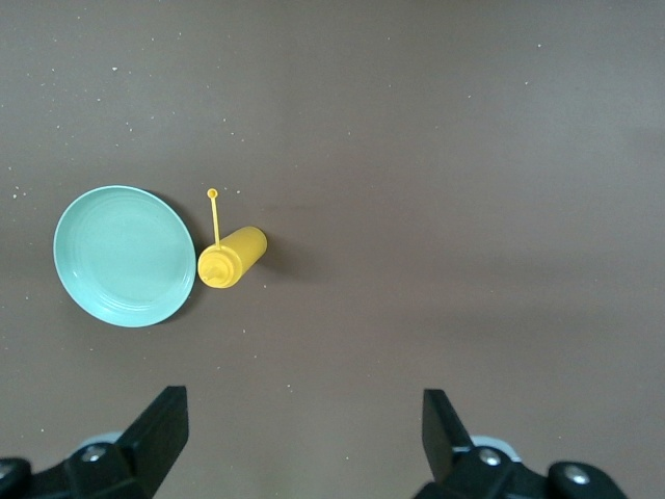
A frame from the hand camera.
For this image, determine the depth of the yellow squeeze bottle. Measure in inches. 16 in, roughly.
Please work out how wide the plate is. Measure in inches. I'd say 8 in.
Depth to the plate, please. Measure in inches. 22 in or so.
